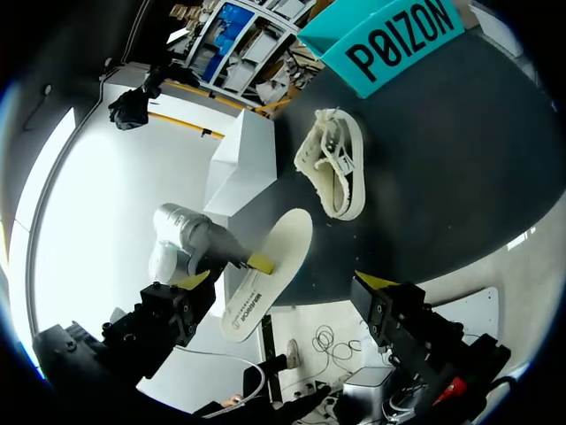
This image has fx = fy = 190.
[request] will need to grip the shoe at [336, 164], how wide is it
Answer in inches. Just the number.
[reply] 5.2
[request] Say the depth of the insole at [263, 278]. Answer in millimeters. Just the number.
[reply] 270
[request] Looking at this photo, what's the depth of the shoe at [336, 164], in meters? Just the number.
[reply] 0.304
